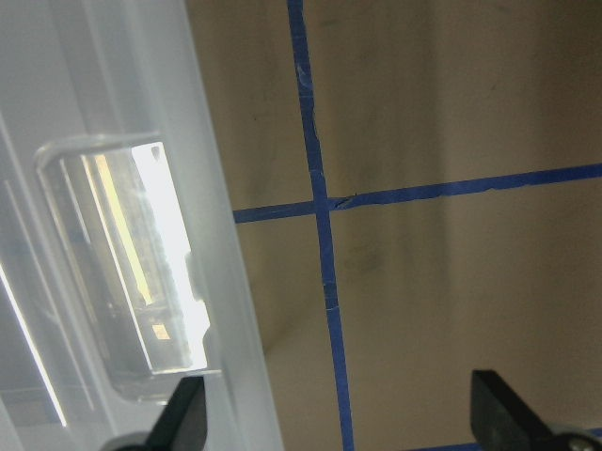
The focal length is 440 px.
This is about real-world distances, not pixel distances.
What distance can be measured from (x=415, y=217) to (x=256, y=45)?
16.1cm

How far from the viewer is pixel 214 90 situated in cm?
28.7

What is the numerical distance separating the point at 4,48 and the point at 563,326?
43.2 cm

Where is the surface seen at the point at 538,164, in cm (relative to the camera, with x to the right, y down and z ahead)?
(16.5, -4.3, 30.7)

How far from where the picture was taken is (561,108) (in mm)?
295

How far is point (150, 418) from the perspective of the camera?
33.1cm

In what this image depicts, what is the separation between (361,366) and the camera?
14.09 inches

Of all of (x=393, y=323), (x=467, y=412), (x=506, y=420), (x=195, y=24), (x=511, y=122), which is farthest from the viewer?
(x=467, y=412)

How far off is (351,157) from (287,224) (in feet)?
0.216

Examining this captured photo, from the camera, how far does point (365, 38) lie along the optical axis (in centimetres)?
27.9

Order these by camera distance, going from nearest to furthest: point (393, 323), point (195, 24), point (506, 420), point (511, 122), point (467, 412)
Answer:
1. point (506, 420)
2. point (195, 24)
3. point (511, 122)
4. point (393, 323)
5. point (467, 412)

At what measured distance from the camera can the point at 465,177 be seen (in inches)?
12.17

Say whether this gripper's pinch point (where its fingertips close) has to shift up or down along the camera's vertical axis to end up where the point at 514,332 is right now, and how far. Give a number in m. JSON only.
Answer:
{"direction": "down", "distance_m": 0.028}

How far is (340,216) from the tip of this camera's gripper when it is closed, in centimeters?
17.0

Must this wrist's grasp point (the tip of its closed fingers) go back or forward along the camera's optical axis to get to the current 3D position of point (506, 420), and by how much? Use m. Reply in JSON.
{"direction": "back", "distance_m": 0.041}

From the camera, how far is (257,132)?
0.973ft

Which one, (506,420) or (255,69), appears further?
(255,69)

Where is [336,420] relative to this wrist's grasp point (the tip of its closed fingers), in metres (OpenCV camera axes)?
(0.017, 0.110, 0.214)

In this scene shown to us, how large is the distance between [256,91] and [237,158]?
46 millimetres

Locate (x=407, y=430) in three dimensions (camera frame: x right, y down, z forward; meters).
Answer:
(0.091, 0.179, 0.380)

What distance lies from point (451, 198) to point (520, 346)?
0.142 meters

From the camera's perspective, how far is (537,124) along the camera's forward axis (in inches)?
11.73

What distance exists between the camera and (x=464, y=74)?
0.287 metres

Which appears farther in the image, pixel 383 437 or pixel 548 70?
pixel 383 437

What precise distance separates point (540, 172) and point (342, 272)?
0.157m

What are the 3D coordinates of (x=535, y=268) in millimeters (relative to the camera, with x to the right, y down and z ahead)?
(177, 33, 332)

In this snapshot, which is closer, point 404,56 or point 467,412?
point 404,56
